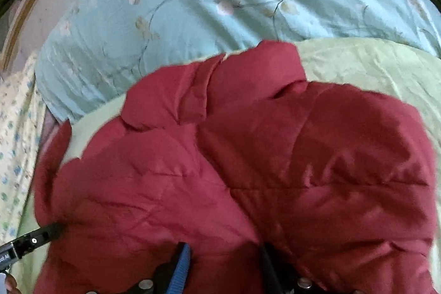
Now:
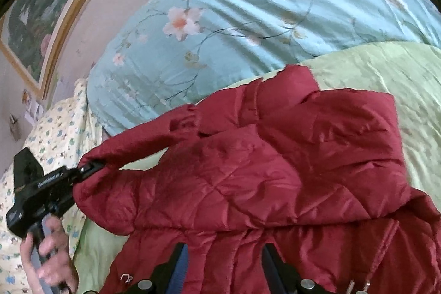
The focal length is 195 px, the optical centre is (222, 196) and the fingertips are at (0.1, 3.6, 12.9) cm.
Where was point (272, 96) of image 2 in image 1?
[231, 80]
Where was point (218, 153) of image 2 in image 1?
[131, 174]
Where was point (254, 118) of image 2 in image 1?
[198, 111]
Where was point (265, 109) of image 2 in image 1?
[217, 98]
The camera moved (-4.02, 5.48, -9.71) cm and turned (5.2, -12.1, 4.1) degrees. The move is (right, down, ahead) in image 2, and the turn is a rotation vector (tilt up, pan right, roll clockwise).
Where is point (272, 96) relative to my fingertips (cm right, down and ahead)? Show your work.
Same point in image 1: (231, 80)
Lens distortion: too large to triangulate
Depth by eye ≈ 28.3 cm
Right of the camera ≈ 8.1 cm
Down from the camera ≈ -16.4 cm
From the fingertips = (right, down, depth) - fingertips = (8.1, -16.4, 28.3) - (0.1, 3.6, 12.9) = (8.0, -20.0, 15.4) cm
Between the fingers? no
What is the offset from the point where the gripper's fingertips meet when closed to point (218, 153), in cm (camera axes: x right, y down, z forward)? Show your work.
Same point in image 1: (131, 174)
Lens distortion: too large to triangulate
Depth by eye ≈ 25.9 cm
Right of the camera = (x - centre x) × depth / focal length = (218 - 222) × 25.9 / 195 = -0.5 cm
Down from the camera = (y - centre y) × depth / focal length = (153 - 196) × 25.9 / 195 = -5.7 cm
From the fingertips = (right, down, depth) - fingertips = (-0.5, -5.7, 25.9) - (0.1, 3.6, 12.9) = (-0.6, -9.3, 13.0) cm
Between the fingers? no
